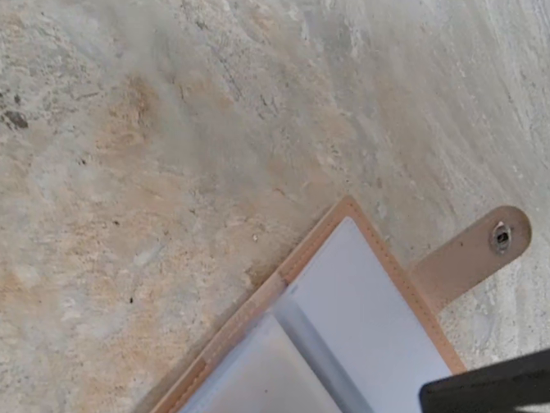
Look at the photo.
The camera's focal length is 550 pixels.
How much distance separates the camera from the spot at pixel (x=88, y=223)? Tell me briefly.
146 mm or so.
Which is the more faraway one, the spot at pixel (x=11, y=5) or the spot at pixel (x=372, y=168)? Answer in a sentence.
I think the spot at pixel (x=372, y=168).
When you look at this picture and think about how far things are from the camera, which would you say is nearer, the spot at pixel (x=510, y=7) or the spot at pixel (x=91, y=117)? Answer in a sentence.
The nearer one is the spot at pixel (x=91, y=117).
